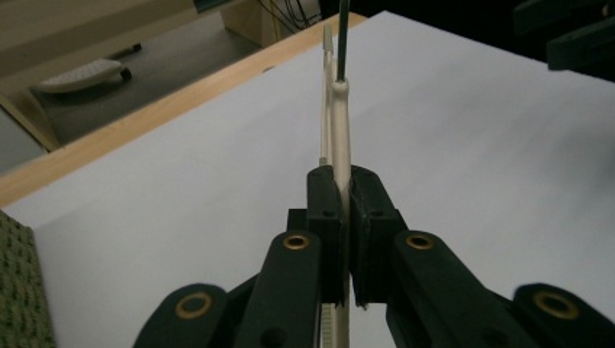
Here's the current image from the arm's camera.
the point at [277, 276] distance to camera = 6 centimetres.
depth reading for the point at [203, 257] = 29 centimetres.
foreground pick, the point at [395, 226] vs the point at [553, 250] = The point at [395, 226].
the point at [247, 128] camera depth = 40 centimetres.
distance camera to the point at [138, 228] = 31 centimetres.
